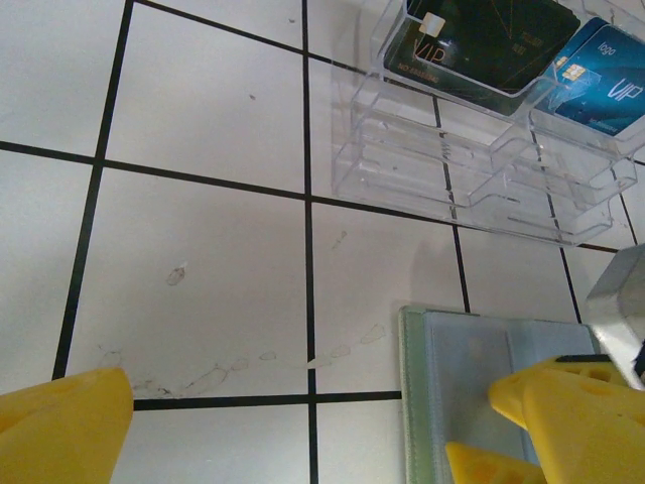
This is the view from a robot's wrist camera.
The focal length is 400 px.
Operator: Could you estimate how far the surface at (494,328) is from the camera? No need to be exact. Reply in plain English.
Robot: Measured from the camera, the surface at (494,328) is 0.22 m away.
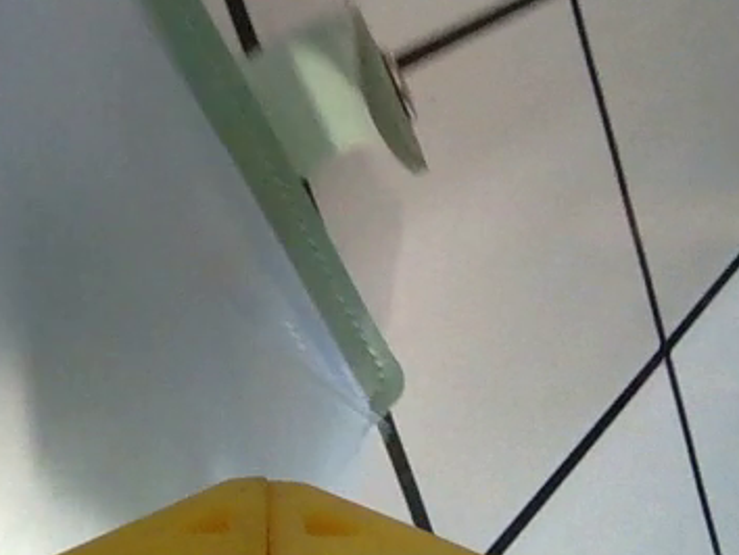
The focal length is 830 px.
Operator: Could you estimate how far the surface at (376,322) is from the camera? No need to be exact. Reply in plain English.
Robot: Measured from the camera, the surface at (376,322) is 0.15 m away.
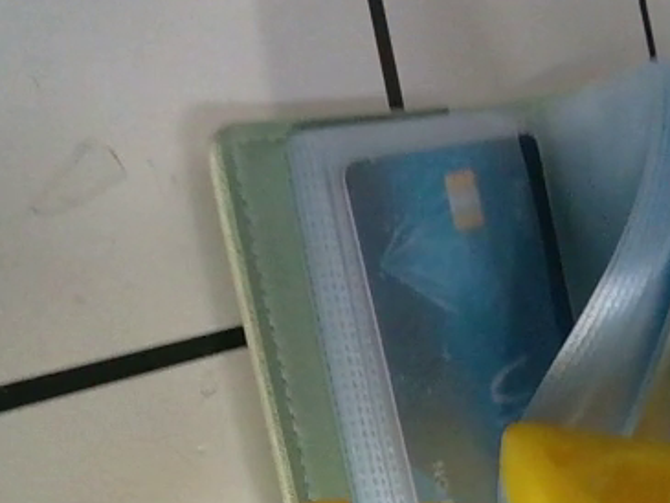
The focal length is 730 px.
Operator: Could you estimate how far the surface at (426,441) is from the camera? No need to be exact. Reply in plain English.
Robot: Measured from the camera, the surface at (426,441) is 0.13 m away.
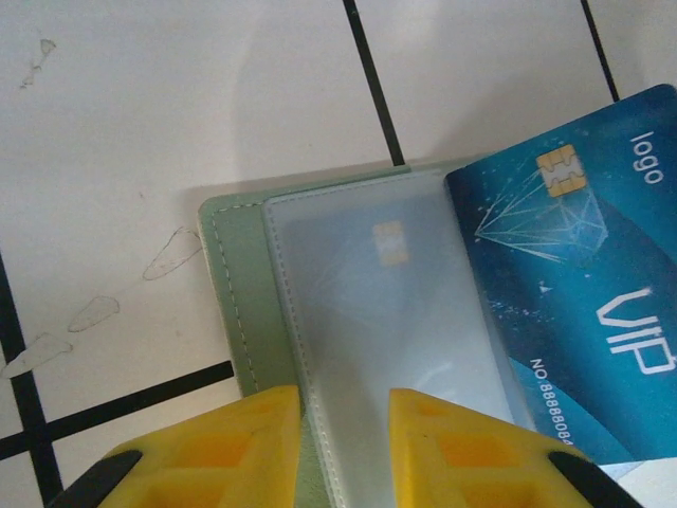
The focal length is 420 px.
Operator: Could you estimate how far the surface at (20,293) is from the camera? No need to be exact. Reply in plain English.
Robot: Measured from the camera, the surface at (20,293) is 0.09 m away.
